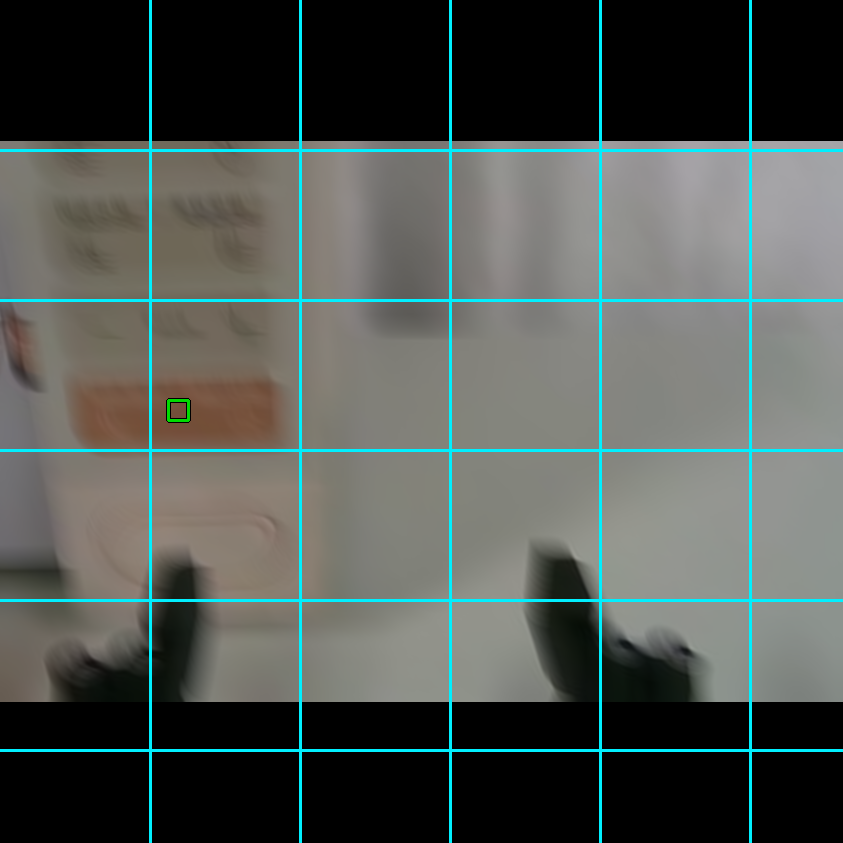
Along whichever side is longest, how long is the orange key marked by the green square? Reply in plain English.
5.9 centimeters, roughly.
